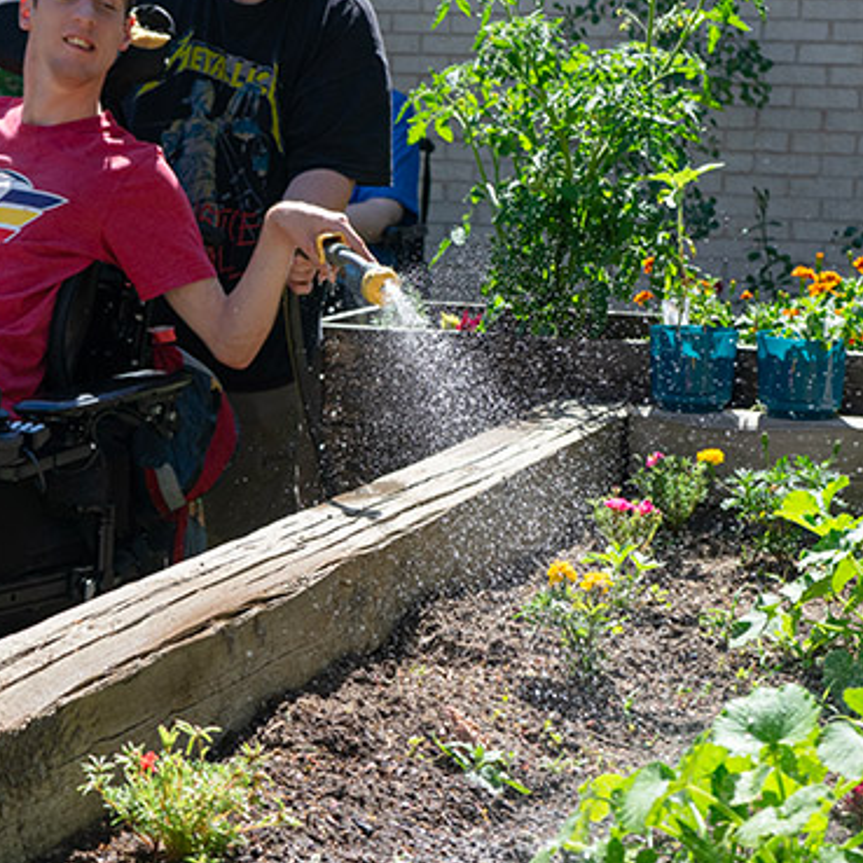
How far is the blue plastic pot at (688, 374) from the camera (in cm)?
379.9
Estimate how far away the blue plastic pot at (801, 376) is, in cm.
371.7
